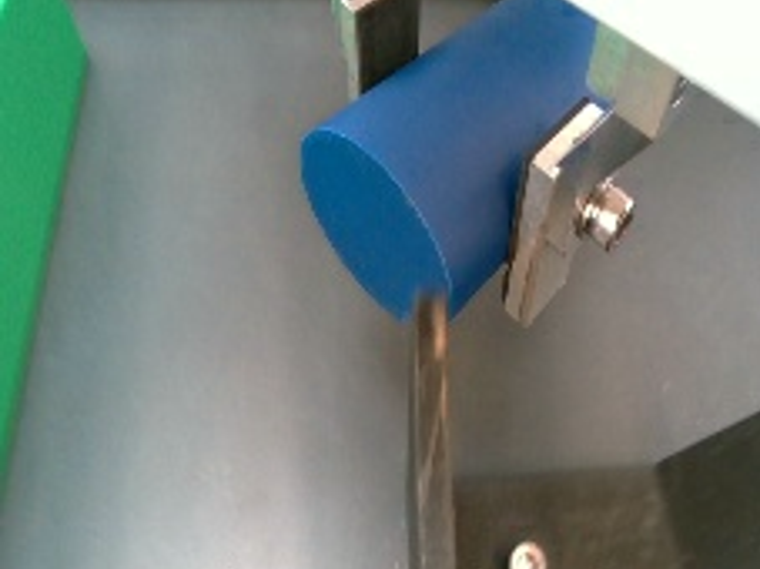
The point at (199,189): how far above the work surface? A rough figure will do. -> Around 0 in.
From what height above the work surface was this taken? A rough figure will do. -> Around 6 in.
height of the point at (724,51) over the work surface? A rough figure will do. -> Around 5 in.
